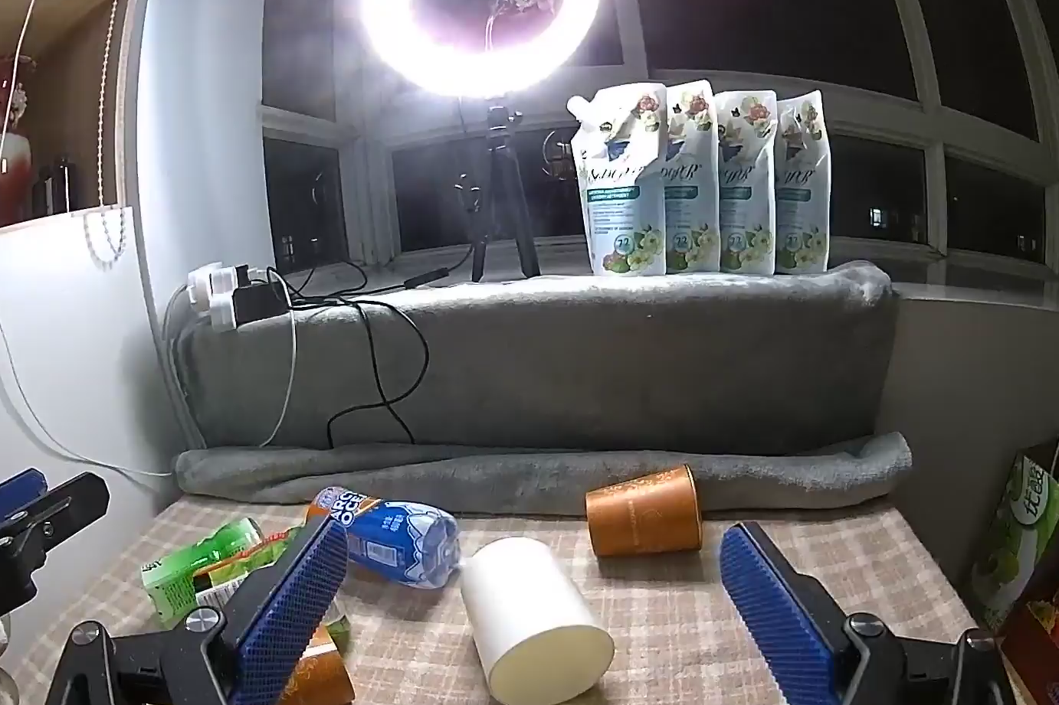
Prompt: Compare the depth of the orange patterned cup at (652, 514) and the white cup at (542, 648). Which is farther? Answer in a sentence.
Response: From the camera's viewpoint, the farther of the orange patterned cup at (652, 514) and the white cup at (542, 648) is the orange patterned cup.

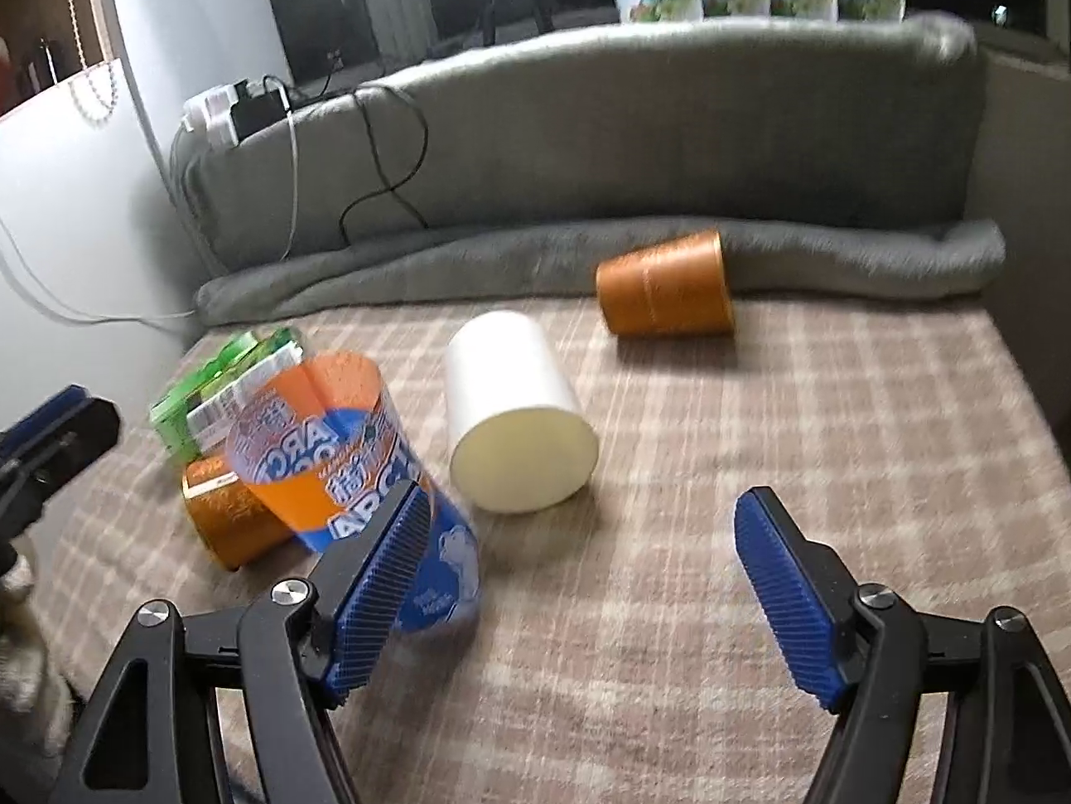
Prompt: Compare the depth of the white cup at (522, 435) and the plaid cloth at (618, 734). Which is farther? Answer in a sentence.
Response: From the camera's viewpoint, the farther of the white cup at (522, 435) and the plaid cloth at (618, 734) is the white cup.

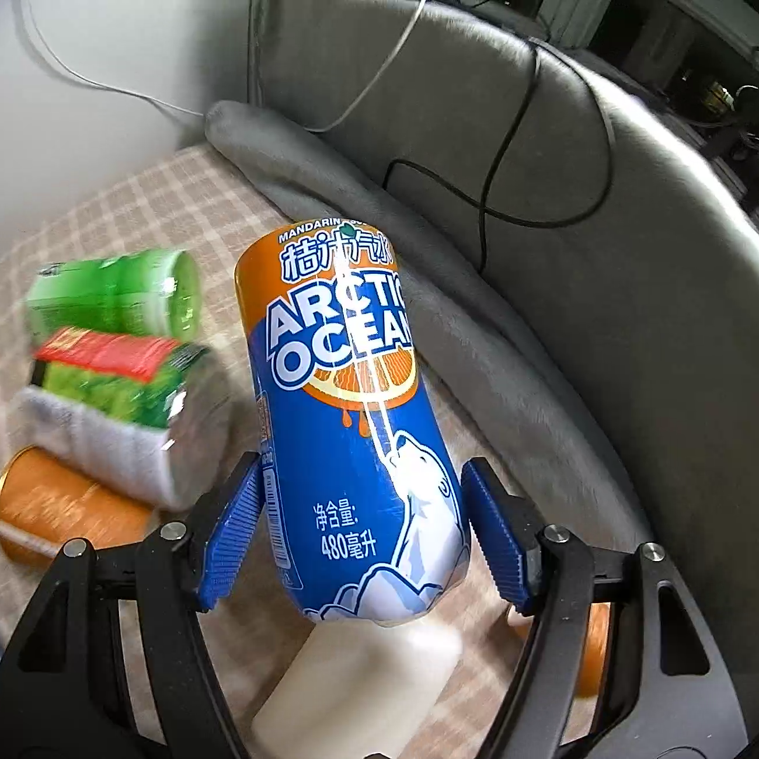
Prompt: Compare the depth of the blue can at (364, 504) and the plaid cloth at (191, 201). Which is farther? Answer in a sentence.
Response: From the camera's viewpoint, the farther of the blue can at (364, 504) and the plaid cloth at (191, 201) is the plaid cloth.

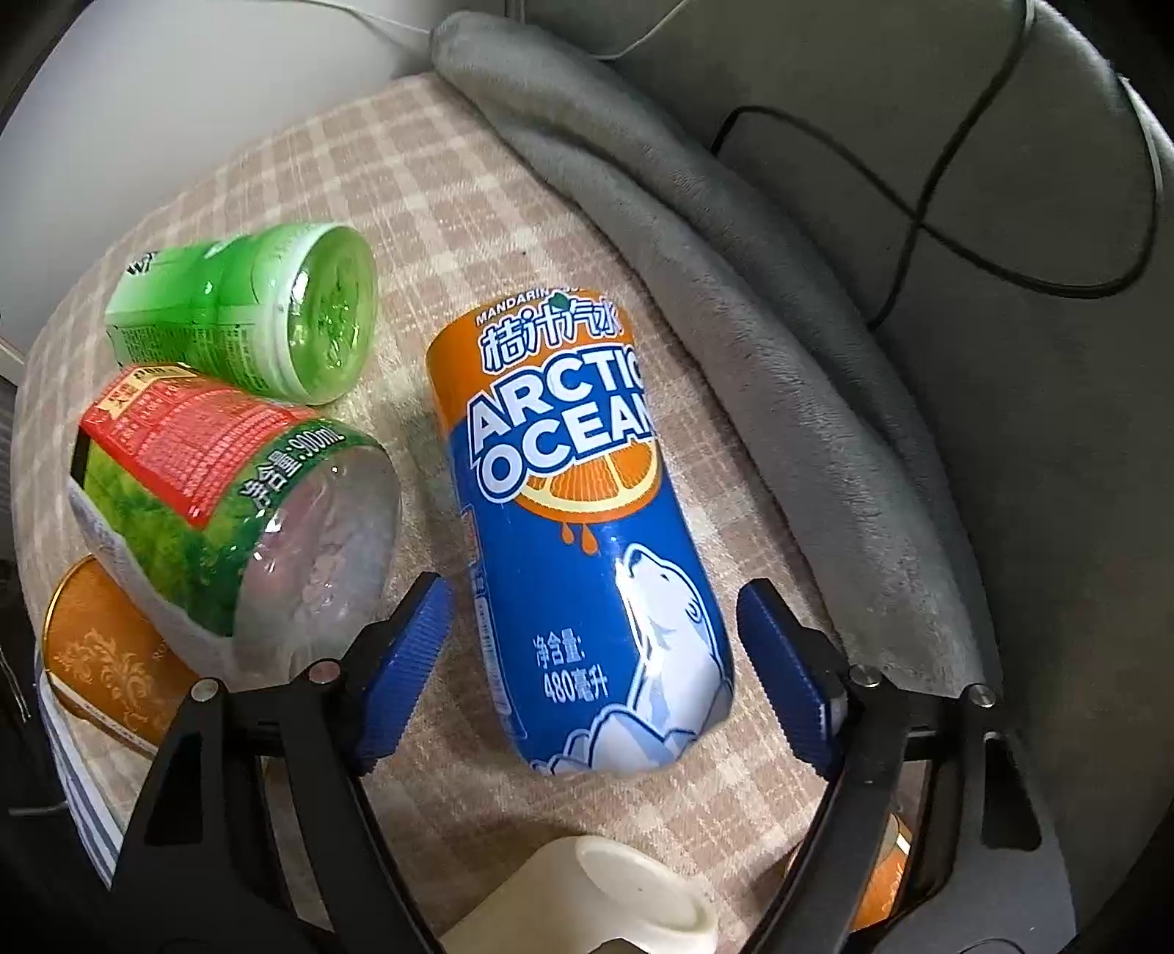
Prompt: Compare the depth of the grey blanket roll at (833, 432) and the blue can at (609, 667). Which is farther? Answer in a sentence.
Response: From the camera's viewpoint, the farther of the grey blanket roll at (833, 432) and the blue can at (609, 667) is the grey blanket roll.

